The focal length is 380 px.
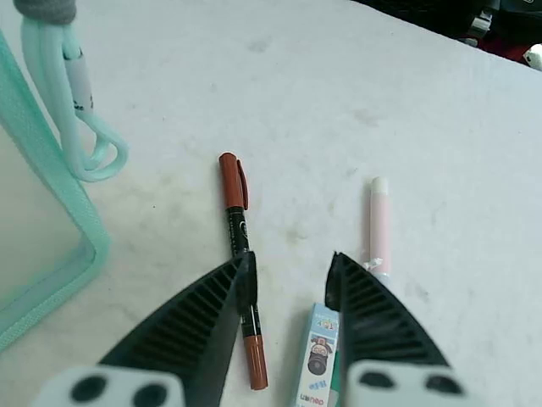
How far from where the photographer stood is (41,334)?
18.7 cm

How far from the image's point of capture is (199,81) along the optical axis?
275 mm

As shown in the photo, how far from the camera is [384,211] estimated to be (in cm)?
24.4

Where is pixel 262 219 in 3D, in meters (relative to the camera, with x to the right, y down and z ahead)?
(-0.010, 0.010, 0.235)

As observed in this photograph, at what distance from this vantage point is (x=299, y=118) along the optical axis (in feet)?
0.905

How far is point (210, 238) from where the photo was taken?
22.3 centimetres

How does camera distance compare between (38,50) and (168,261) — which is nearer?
(38,50)

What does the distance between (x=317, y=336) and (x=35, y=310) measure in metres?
0.137

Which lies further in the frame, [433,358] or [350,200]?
[350,200]

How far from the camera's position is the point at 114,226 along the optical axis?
0.217 m

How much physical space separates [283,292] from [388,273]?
0.206 feet

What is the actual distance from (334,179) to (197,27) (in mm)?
164

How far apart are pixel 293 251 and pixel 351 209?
0.166 feet

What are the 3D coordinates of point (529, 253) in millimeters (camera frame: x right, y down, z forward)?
(166, 33, 254)

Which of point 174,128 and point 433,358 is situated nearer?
point 433,358

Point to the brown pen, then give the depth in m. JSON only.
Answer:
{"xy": [238, 246], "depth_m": 0.217}

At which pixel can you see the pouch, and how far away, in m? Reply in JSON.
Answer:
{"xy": [42, 230], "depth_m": 0.210}

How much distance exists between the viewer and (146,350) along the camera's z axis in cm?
8.6

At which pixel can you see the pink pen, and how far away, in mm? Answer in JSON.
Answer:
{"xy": [378, 220], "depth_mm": 241}

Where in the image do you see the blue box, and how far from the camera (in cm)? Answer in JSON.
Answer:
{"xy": [318, 349], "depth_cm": 18.9}

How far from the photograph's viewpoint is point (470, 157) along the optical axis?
0.285 m
